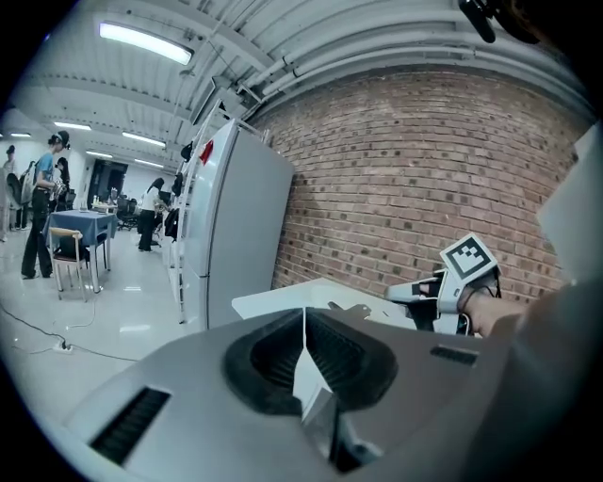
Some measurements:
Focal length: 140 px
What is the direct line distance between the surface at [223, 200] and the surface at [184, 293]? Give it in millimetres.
About 818 millimetres.
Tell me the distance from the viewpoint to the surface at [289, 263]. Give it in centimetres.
About 105.9 centimetres.
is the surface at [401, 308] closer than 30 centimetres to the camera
No.
